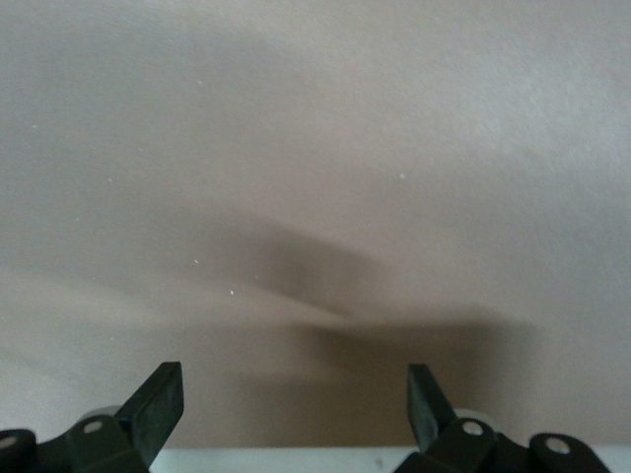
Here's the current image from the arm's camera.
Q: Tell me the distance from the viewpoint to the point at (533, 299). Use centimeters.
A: around 19.9 cm
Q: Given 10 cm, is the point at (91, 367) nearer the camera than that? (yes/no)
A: no
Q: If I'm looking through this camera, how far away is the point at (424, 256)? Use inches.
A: around 7.7 in
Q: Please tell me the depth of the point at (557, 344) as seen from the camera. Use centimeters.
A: around 20.8 cm
